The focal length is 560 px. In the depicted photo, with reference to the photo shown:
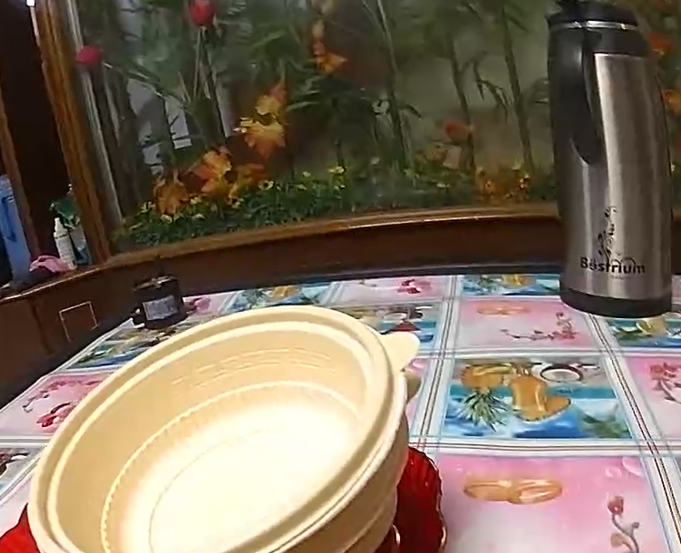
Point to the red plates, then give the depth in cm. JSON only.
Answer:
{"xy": [413, 535], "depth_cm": 19.6}

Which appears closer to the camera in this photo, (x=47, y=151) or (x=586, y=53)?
(x=586, y=53)

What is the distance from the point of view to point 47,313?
1502 mm

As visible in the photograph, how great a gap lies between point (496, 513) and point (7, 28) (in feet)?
6.43

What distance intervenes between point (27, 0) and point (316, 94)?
1114 mm

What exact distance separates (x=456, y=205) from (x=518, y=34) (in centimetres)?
48.7

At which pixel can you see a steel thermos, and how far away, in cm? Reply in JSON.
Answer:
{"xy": [612, 170], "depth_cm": 48.2}

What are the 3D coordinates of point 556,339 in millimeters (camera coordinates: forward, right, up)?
(467, 191, -47)

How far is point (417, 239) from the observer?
136.1 centimetres

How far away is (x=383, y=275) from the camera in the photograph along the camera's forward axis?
73.2 cm

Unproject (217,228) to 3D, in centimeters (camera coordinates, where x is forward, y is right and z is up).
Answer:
(150.2, -33.0, 13.8)

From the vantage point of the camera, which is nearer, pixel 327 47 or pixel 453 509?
pixel 453 509

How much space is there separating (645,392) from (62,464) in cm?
37.2

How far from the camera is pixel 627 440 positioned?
30.0cm

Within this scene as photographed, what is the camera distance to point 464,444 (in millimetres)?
320

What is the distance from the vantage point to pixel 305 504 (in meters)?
0.14

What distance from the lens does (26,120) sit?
157.4cm

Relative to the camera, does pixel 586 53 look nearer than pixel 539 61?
Yes

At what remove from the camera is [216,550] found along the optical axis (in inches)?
5.33
